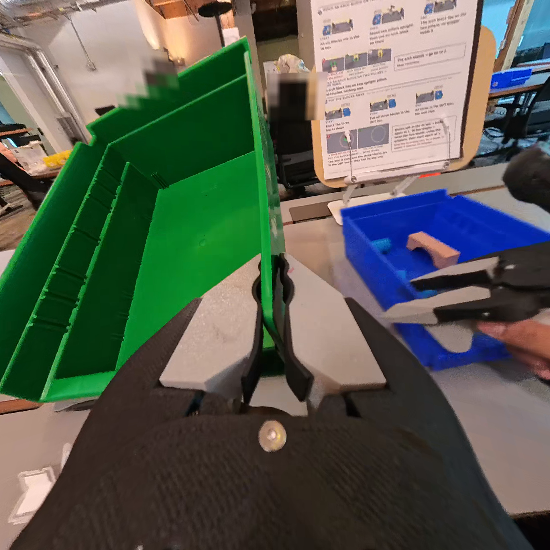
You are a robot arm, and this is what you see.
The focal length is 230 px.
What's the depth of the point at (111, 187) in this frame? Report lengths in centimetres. 26.6 cm
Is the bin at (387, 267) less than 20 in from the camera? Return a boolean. true
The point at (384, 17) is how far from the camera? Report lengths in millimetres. 407 mm
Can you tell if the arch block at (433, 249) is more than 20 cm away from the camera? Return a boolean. true
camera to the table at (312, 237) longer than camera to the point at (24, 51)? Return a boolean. false
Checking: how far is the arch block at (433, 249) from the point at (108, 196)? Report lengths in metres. 0.492 m
